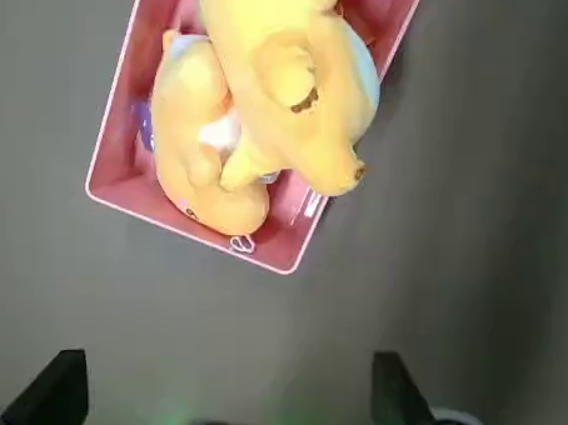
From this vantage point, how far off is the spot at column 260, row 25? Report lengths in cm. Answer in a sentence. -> The camera is separated from the spot at column 260, row 25 by 36.2 centimetres.
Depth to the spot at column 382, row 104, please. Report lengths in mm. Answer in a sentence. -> From the viewpoint of this photo, the spot at column 382, row 104 is 552 millimetres away.
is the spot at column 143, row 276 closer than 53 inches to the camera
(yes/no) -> Yes.
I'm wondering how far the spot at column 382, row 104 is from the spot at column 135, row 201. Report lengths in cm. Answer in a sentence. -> distance from the spot at column 135, row 201 to the spot at column 382, row 104 is roughly 29.7 centimetres
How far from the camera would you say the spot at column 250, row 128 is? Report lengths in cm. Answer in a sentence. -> Seen from the camera, the spot at column 250, row 128 lies at a depth of 41.9 centimetres.
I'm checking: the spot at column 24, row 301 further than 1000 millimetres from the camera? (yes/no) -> No.
